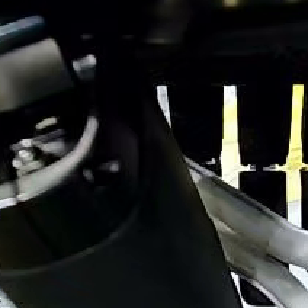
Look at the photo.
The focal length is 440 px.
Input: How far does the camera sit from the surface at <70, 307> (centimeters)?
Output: Approximately 6.8 centimeters.
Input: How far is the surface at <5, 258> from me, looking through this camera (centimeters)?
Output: That's 6.3 centimeters.
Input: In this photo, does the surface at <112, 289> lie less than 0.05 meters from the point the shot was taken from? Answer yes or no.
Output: no
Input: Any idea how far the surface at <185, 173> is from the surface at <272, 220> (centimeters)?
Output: Close to 3.4 centimeters.
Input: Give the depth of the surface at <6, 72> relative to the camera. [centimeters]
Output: Around 6.3 centimeters.
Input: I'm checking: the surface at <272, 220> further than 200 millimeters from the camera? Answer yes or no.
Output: no
